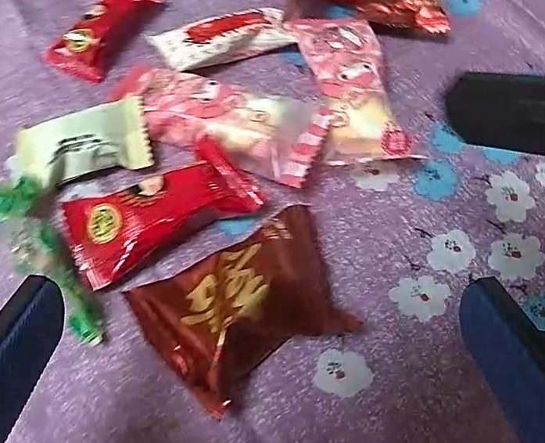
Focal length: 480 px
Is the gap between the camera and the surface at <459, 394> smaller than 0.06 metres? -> no
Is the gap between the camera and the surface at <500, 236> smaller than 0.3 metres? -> yes
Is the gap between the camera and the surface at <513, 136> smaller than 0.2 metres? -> yes
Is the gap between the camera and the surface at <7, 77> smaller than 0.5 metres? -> yes
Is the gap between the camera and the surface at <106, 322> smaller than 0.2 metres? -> yes
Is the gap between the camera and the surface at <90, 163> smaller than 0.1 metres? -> no
